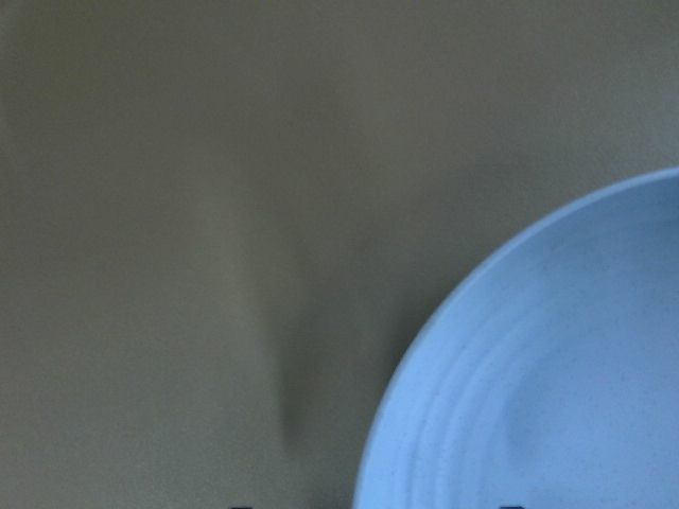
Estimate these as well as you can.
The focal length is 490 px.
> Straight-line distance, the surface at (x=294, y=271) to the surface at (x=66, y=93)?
9.8 centimetres
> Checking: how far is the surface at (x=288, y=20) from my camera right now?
16.7 centimetres
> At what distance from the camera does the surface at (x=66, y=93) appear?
16.7 centimetres
